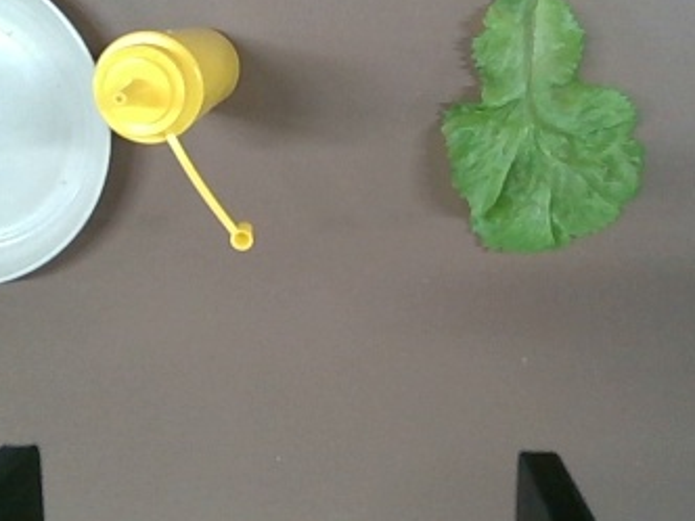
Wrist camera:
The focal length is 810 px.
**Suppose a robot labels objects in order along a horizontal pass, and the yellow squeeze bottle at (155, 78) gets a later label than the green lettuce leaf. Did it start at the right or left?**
right

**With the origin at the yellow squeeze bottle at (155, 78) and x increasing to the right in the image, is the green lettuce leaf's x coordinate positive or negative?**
positive

